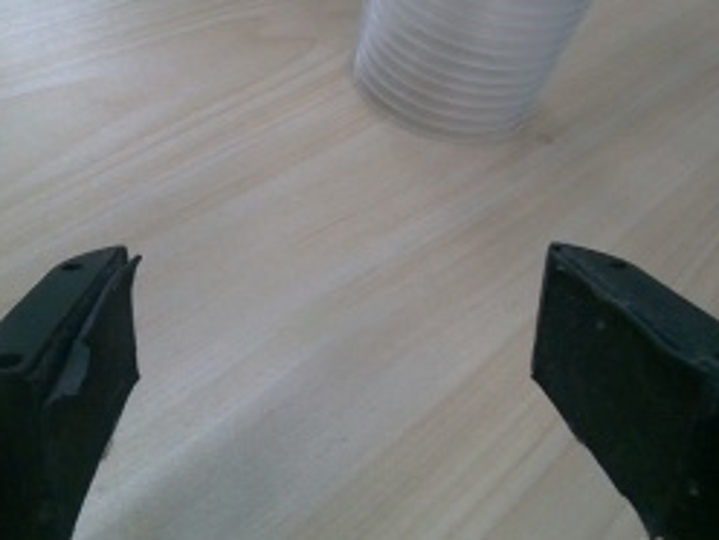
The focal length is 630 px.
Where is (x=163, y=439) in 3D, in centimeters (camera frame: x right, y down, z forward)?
(-4.4, 3.8, 13.8)

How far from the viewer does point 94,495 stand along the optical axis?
12.7cm

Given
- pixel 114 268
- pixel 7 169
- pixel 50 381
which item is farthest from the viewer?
pixel 7 169

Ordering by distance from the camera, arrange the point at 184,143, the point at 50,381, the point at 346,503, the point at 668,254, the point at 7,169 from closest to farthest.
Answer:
the point at 50,381 → the point at 346,503 → the point at 7,169 → the point at 184,143 → the point at 668,254

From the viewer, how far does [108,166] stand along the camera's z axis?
0.586 feet

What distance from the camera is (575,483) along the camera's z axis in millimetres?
160

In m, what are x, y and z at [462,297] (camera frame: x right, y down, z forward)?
(0.028, 0.008, 0.184)

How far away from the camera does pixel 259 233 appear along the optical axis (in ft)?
0.586

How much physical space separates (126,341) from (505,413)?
0.105 meters

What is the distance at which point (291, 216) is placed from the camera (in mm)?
186

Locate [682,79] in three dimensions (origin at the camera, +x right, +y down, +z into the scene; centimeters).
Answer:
(13.7, -8.2, 28.6)

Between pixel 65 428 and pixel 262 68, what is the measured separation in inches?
7.00

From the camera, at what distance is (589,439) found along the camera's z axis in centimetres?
9.3

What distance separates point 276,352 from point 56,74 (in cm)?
12.3

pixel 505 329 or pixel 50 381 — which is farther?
pixel 505 329

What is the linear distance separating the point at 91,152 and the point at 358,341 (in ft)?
0.321

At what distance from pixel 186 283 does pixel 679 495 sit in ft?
0.396

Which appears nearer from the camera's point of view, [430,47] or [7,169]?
[7,169]

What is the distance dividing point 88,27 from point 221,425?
0.157m

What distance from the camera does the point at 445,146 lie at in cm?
22.1

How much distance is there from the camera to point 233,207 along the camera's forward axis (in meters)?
0.182

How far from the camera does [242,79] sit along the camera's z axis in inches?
8.51
